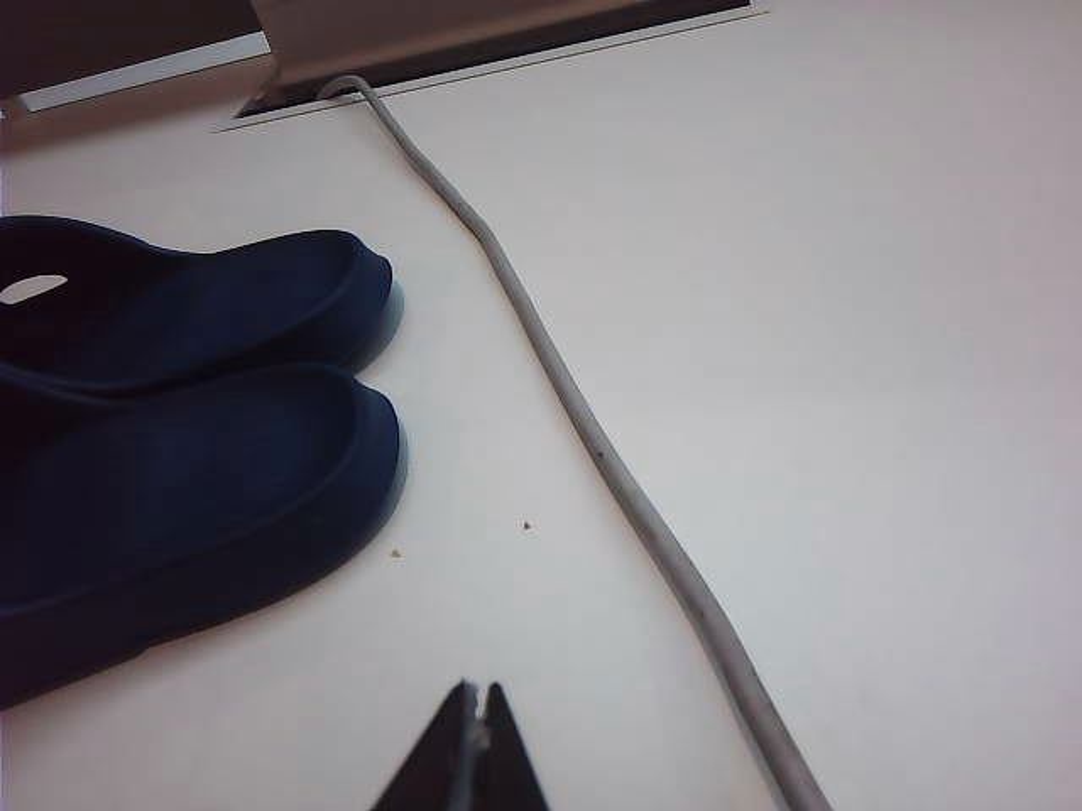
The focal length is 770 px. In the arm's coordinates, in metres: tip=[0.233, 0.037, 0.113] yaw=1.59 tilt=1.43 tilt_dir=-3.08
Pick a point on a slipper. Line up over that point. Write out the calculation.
Slipper: at (144, 316)
Going straight down, the gripper lands: below the image
Gap right in the image ≈ -0.186 m
Gap up in the image ≈ 0.221 m
Image right, in the arm's axes = (cos(yaw), sin(yaw)) = (cos(1.59), sin(1.59)) = (-0.019, 1.000)
Image up, in the arm's axes = (-sin(yaw), cos(yaw)) = (-1.000, -0.019)
Move = gap right * image right + gap up * image up = -0.186 * (-0.019, 1.000) + 0.221 * (-1.000, -0.019) = (-0.217, -0.190) m
Target = tip + move = (0.233, 0.037) + (-0.217, -0.190) = (0.016, -0.153) m
Distance to move = sqrt((-0.217)^2 + (-0.190)^2) = 0.288 m
Already lined up (within 0.02 m)? 0.288 >= 0.02, so no
